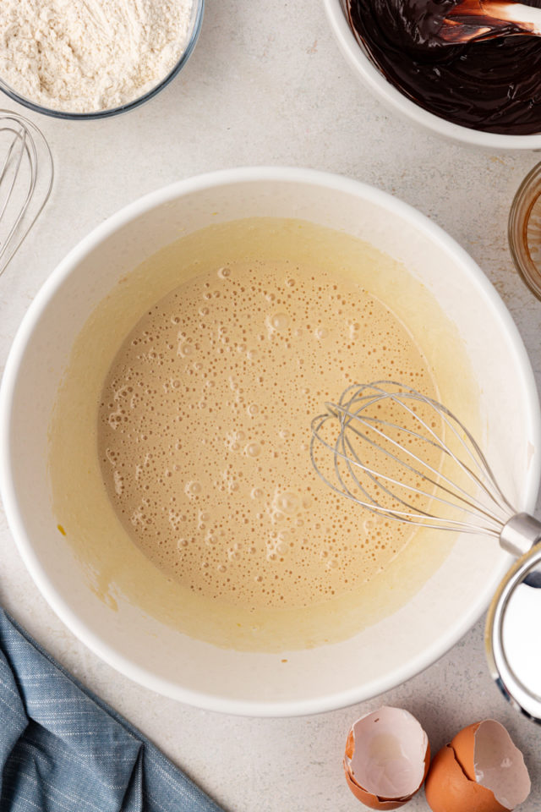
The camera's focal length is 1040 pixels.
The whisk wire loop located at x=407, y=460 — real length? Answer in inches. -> It's 4.1 in long.
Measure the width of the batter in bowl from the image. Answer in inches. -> My estimate is 6.6 in.
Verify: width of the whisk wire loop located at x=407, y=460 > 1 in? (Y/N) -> Y
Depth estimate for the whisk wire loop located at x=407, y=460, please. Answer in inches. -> About 20.0 in.
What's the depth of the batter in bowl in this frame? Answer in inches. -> It's about 19.9 in away.
